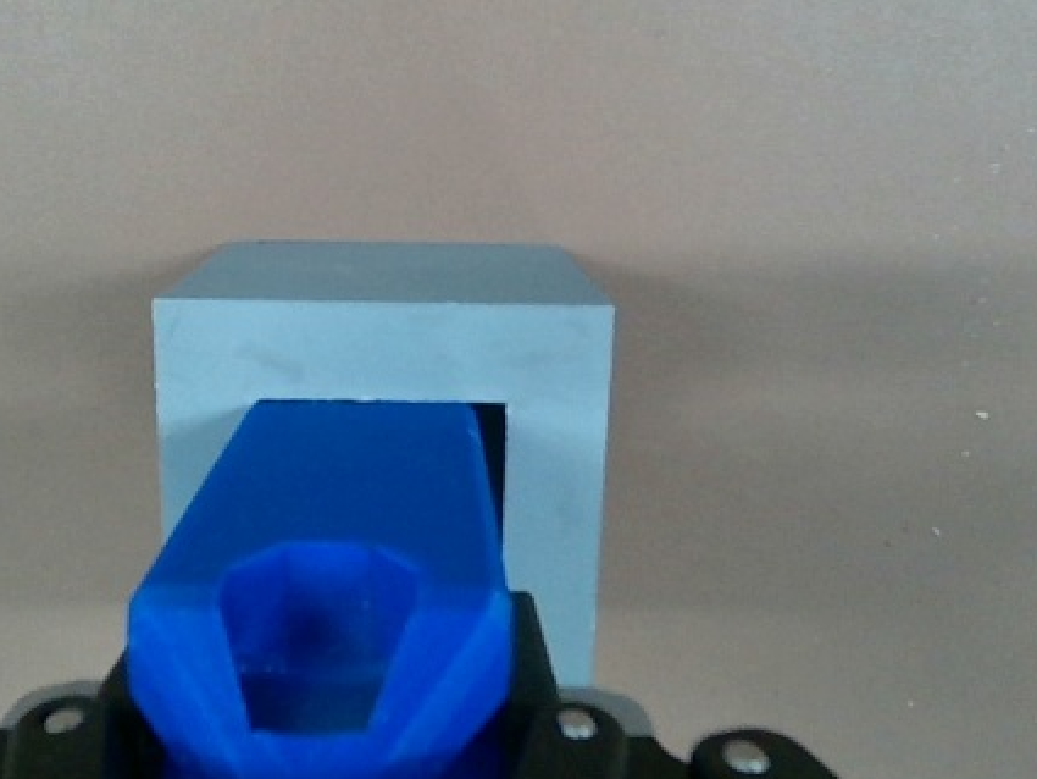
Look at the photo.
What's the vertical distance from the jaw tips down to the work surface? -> 11.6 cm.
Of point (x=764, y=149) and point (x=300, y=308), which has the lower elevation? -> Point (x=764, y=149).
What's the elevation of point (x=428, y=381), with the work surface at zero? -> 8.0 cm.
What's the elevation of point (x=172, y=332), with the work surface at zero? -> 8.1 cm.
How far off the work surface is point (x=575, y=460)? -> 8.1 cm.
